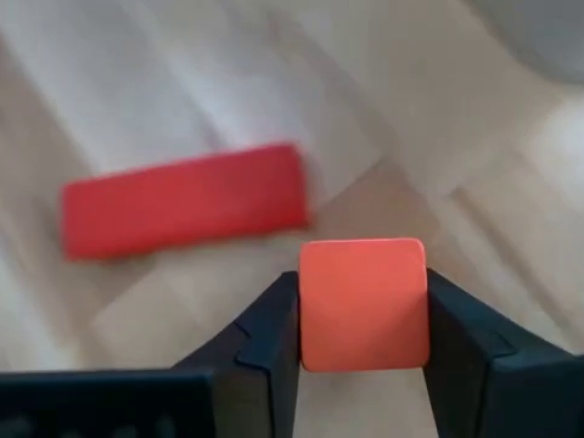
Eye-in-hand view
(1) I want to know how far the spot at pixel [276, 319] is from the camera. Reply in plain English.
Solution: From the look of it, the spot at pixel [276, 319] is 0.077 metres from the camera.
(2) Estimate the true distance between the spot at pixel [56, 18] and the spot at pixel [276, 319]. Reply in plain English.
Solution: The real-world distance between the spot at pixel [56, 18] and the spot at pixel [276, 319] is approximately 0.153 metres.
(3) How far into the scene is the spot at pixel [102, 298], counting from the camera? Reply in plain English.
Solution: The estimated depth of the spot at pixel [102, 298] from the camera is 0.140 metres.
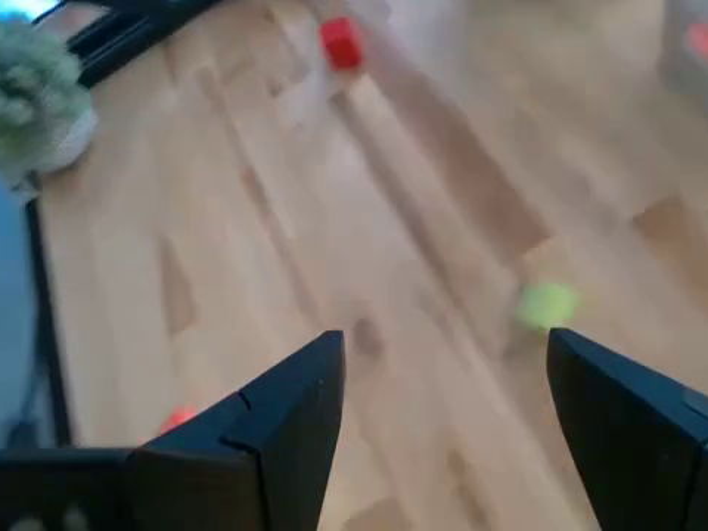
(4) I want to know how far the spot at pixel [556, 351] is from the camera. Reply in plain English.
Solution: From the look of it, the spot at pixel [556, 351] is 0.096 metres from the camera.
(5) Estimate the true distance between the spot at pixel [556, 351] and the spot at pixel [227, 220]. Reply in plain English.
Solution: The real-world distance between the spot at pixel [556, 351] and the spot at pixel [227, 220] is approximately 0.383 metres.
(6) How far into the scene is the spot at pixel [570, 480], counting from the camera? Reply in plain English.
Solution: The estimated depth of the spot at pixel [570, 480] from the camera is 0.269 metres.
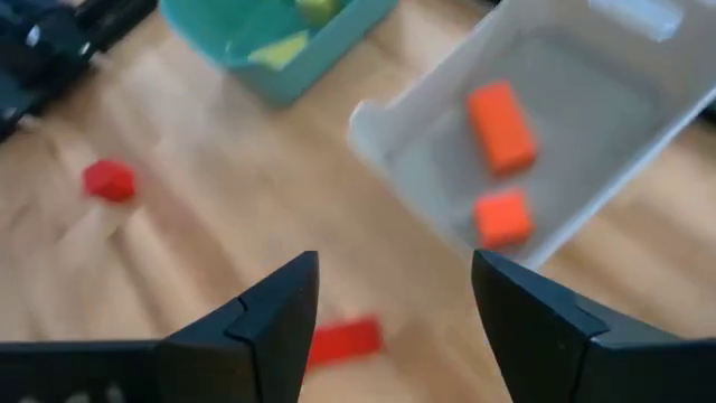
(7) I want to know how far the spot at pixel [531, 122] is from the camera. Reply in plain English.
Solution: From the look of it, the spot at pixel [531, 122] is 0.284 metres from the camera.
(8) Estimate the true distance between the spot at pixel [132, 174] and the spot at pixel [565, 217]. Reply in plain English.
Solution: The real-world distance between the spot at pixel [132, 174] and the spot at pixel [565, 217] is approximately 0.391 metres.
(9) How far into the scene is the spot at pixel [241, 147], counting from the camera? Reply in plain English.
Solution: The estimated depth of the spot at pixel [241, 147] from the camera is 0.345 metres.
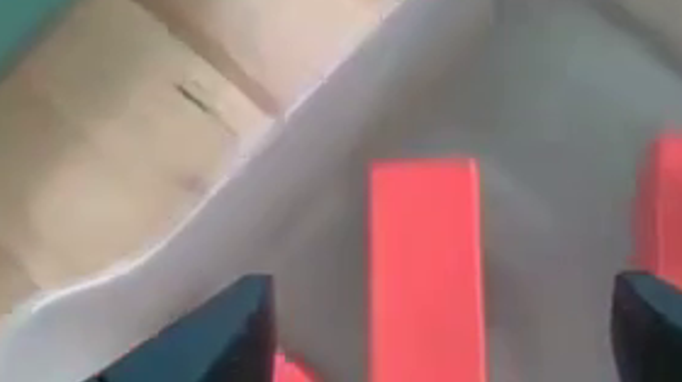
(10) I want to know how far the spot at pixel [600, 110] is from the camera. Reply in plain English.
Solution: From the look of it, the spot at pixel [600, 110] is 0.242 metres from the camera.
(11) Estimate the true distance between the spot at pixel [366, 52] and the spot at pixel [161, 79]. Reply in plain English.
Solution: The real-world distance between the spot at pixel [366, 52] and the spot at pixel [161, 79] is approximately 0.098 metres.
(12) How far into the scene is the spot at pixel [161, 79], counting from the camera? Reply in plain English.
Solution: The estimated depth of the spot at pixel [161, 79] from the camera is 0.274 metres.
